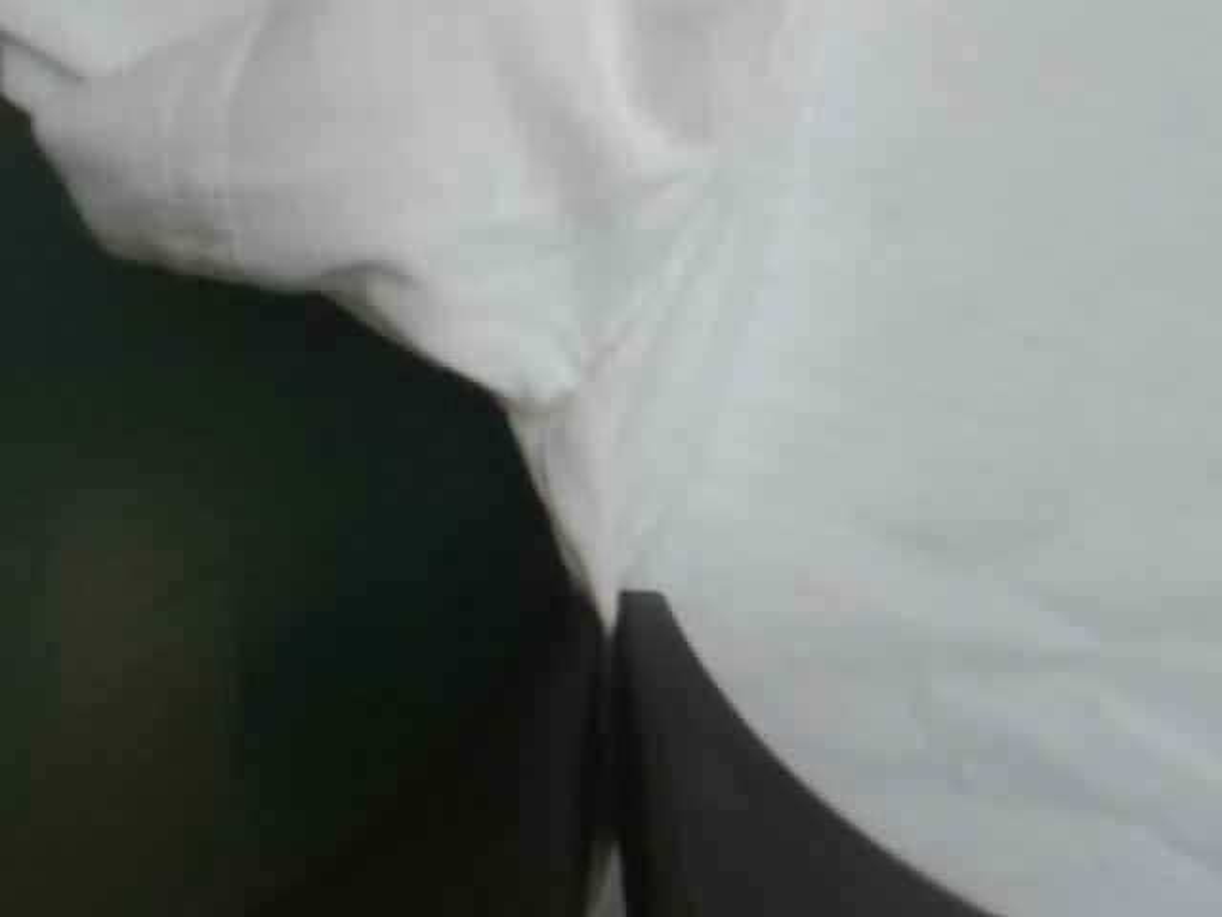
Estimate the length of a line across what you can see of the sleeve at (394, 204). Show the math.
Physical size ≈ 8.5 cm
Edges: (77, 204), (697, 204)
Size in pixels = 697 − 77 = 620 px
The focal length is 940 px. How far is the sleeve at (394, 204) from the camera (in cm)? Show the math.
Distance = focal length × physical size ÷ size in pixels = 940 × 8.5 ÷ 620 = 12.9 cm
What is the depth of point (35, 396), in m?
0.13
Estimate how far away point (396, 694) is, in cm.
13.5
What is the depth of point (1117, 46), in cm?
14.5
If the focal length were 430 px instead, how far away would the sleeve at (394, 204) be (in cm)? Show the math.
Distance = focal length × physical size ÷ size in pixels = 430 × 8.5 ÷ 620 = 5.9 cm
